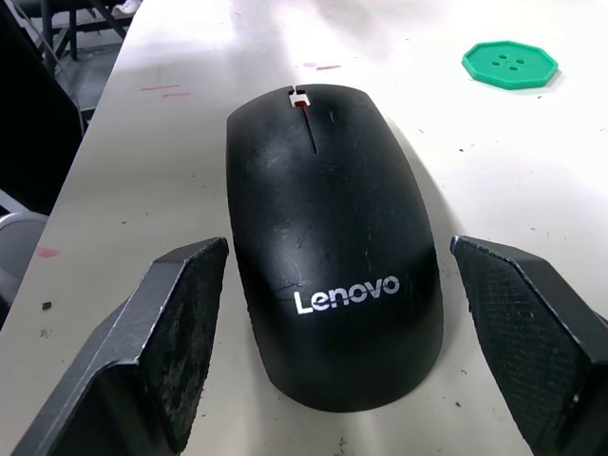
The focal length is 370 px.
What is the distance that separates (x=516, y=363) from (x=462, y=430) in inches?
1.20

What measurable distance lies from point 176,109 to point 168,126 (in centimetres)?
1.6

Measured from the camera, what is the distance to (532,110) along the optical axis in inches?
6.94

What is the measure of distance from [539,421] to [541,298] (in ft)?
0.074

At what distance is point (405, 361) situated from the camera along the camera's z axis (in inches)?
3.73

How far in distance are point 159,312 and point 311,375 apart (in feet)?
0.154

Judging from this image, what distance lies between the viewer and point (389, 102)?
0.189m

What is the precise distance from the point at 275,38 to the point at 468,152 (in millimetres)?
162

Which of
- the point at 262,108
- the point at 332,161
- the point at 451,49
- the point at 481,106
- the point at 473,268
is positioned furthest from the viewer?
the point at 451,49

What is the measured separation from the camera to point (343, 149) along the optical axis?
120mm

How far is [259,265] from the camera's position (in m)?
0.102

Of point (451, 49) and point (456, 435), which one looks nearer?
point (456, 435)

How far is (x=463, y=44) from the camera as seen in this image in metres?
0.229

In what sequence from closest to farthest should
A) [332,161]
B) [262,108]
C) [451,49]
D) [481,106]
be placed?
[332,161] < [262,108] < [481,106] < [451,49]

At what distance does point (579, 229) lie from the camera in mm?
128

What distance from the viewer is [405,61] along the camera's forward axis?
0.217m

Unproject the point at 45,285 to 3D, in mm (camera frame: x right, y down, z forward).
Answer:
(-92, 21, 130)

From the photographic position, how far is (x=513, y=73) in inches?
7.59

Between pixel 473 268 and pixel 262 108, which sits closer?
pixel 473 268

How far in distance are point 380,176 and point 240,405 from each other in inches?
3.03

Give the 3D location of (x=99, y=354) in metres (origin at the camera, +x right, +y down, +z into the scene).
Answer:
(-0.032, 0.020, 0.057)

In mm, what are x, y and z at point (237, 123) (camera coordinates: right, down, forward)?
(-25, -39, 141)

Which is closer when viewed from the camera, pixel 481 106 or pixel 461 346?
pixel 461 346
